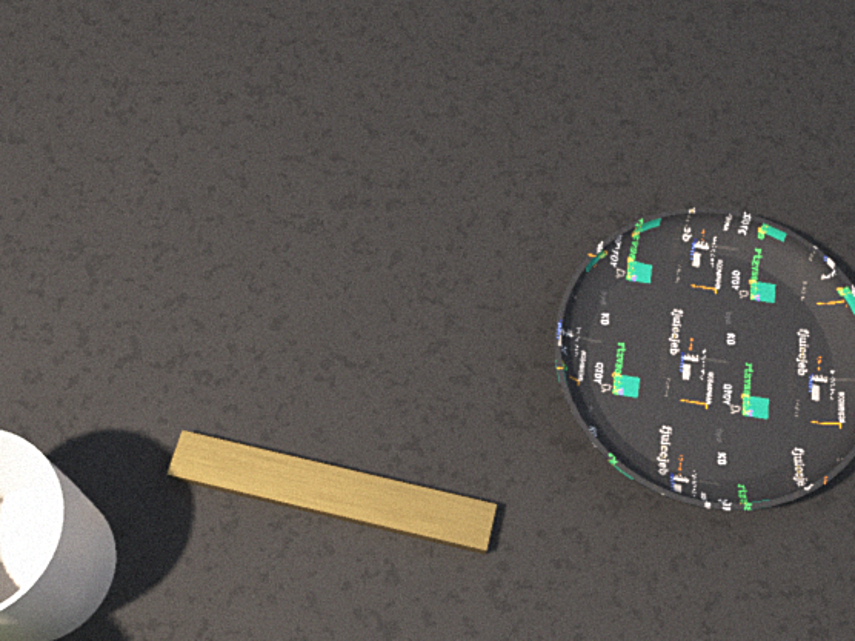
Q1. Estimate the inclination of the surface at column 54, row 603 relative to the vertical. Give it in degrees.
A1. approximately 2 degrees

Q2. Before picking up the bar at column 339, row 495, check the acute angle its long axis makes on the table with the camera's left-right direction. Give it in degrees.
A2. approximately 14 degrees

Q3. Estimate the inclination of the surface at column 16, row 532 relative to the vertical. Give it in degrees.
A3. approximately 90 degrees

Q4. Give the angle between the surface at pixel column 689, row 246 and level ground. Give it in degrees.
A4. approximately 24 degrees

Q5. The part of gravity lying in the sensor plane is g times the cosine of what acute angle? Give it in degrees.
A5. approximately 66 degrees

